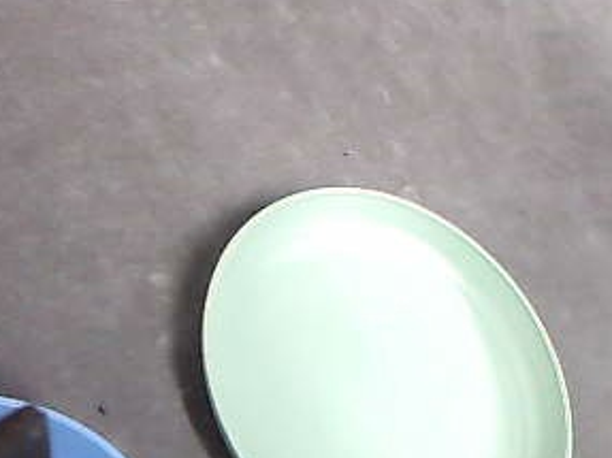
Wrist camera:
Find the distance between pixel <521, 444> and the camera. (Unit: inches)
Pixel <521, 444> lies at roughly 19.2 in from the camera.
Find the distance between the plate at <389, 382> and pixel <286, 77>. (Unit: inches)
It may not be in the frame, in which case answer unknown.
Taking depth into account, the plate at <389, 382> and pixel <286, 77> are 7.8 in apart.
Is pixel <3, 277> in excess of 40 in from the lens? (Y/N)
N
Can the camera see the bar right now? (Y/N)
N
